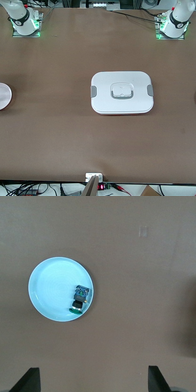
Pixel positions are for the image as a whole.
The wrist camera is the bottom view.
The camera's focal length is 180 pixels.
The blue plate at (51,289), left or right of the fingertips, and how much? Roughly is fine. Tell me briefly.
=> Roughly 15 centimetres left.
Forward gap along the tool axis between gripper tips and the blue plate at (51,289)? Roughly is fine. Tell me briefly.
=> About 37 centimetres, forward only.
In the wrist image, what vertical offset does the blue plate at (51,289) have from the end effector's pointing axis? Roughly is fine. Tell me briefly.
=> Approximately 6 centimetres up.
